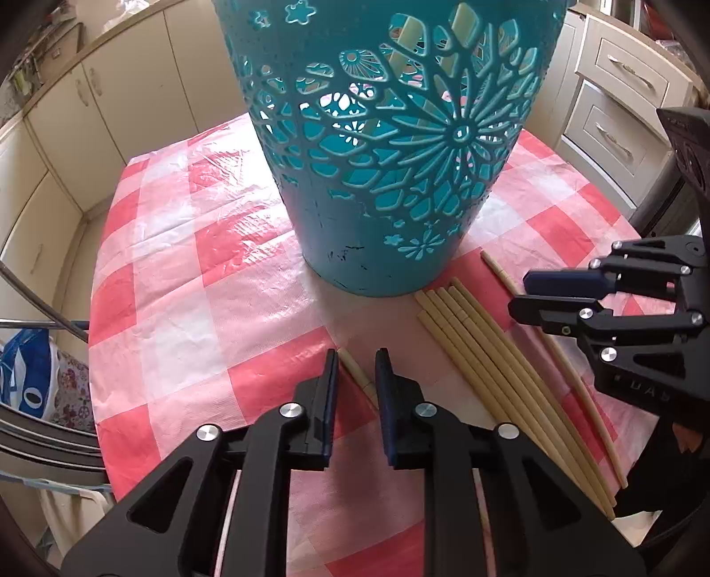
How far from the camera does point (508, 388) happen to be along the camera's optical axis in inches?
4.85

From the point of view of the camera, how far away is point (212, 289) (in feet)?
0.521

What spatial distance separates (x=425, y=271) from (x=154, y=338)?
6.78 inches

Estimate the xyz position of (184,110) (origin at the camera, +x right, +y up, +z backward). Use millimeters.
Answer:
(-679, 719, -770)

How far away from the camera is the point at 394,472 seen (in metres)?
0.107

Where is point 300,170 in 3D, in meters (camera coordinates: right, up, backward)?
(-0.018, 0.040, -0.086)

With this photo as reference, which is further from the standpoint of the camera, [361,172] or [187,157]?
[187,157]

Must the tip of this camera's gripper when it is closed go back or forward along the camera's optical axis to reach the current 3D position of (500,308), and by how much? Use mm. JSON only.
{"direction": "forward", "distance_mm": 20}

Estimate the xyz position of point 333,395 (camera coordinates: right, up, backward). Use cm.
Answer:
(-0.7, -3.8, -9.2)

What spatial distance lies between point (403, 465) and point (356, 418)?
5.8 centimetres

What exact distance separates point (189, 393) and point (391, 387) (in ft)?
0.368

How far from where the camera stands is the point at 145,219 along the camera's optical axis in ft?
0.643

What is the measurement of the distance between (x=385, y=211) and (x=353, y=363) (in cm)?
7.8

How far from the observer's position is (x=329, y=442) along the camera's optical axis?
71 millimetres

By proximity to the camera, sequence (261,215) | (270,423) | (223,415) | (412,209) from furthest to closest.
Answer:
(261,215) > (223,415) > (412,209) > (270,423)

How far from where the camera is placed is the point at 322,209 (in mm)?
100

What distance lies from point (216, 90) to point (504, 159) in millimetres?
1158

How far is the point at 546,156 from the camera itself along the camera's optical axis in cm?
24.2

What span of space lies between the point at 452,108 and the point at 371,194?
40mm

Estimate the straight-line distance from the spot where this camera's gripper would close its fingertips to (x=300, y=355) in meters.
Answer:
0.028

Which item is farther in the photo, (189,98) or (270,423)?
(189,98)

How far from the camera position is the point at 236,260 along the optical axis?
0.170 meters

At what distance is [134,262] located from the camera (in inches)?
6.77

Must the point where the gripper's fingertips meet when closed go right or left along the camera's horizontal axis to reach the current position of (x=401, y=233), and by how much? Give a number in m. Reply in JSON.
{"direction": "right", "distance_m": 0.019}

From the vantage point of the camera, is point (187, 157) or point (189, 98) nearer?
point (187, 157)

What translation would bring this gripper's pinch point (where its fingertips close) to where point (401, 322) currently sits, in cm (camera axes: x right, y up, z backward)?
(2.7, 1.6, -1.7)

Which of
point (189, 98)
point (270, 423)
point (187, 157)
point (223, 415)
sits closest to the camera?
point (270, 423)
